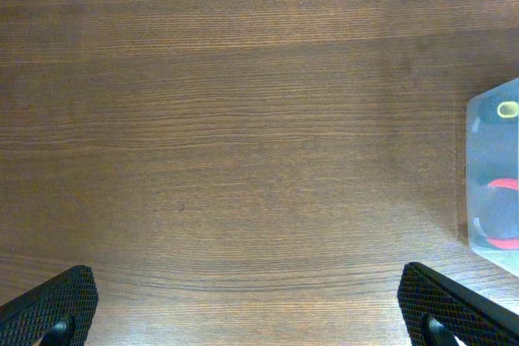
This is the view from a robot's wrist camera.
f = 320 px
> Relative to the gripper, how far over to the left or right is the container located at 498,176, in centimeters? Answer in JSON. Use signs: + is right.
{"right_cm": 22.6}
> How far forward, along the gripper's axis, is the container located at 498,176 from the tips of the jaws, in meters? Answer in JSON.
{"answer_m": 0.187}
